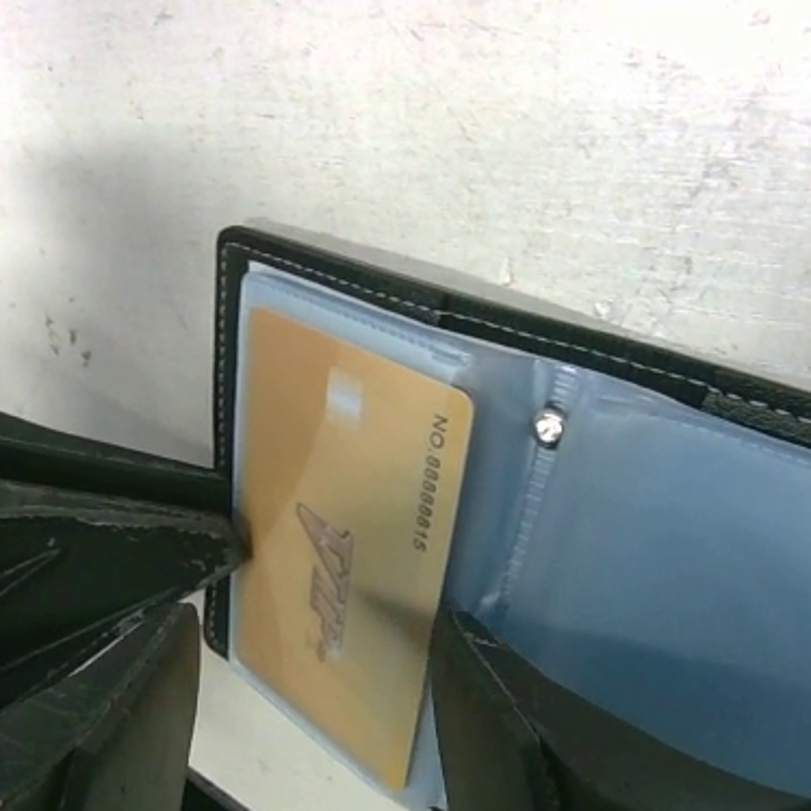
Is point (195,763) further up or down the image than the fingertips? Down.
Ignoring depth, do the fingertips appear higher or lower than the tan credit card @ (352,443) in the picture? Lower.
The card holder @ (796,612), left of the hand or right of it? Right.
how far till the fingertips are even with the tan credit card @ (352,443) 2.6 cm.
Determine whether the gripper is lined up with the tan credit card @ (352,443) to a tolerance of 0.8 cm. No.
